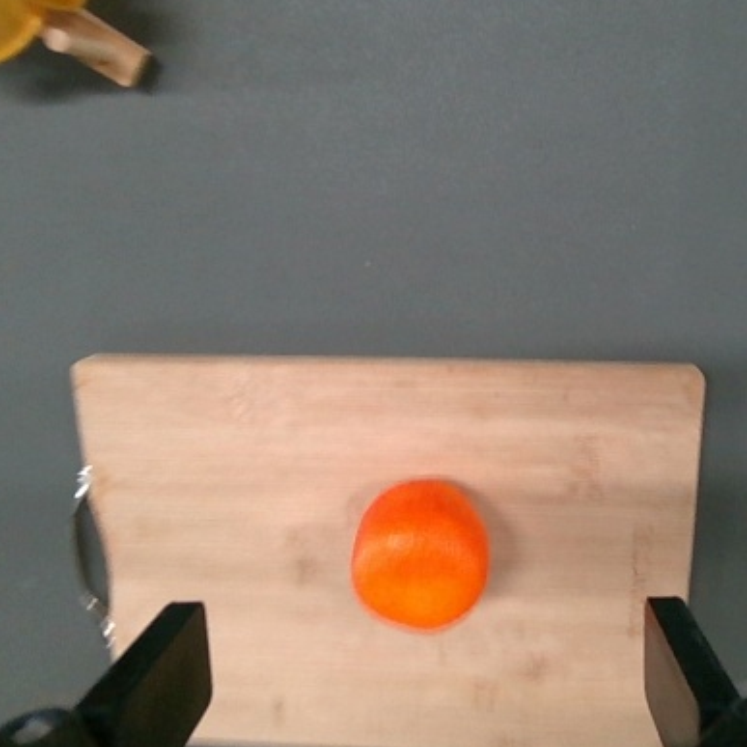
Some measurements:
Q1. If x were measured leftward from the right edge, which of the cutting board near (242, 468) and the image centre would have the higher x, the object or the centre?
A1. the object

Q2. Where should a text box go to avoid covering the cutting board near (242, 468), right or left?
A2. right

